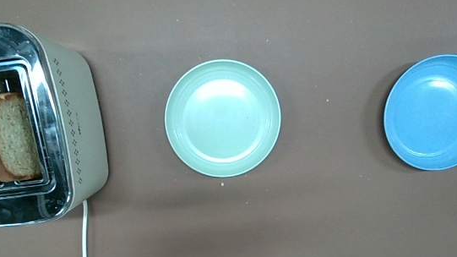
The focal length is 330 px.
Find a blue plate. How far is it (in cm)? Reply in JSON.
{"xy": [432, 109], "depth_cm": 57.7}
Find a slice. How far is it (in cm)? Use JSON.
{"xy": [2, 126], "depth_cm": 37.5}
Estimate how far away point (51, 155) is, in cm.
41.1
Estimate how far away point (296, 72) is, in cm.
56.9
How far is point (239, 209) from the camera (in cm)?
61.5
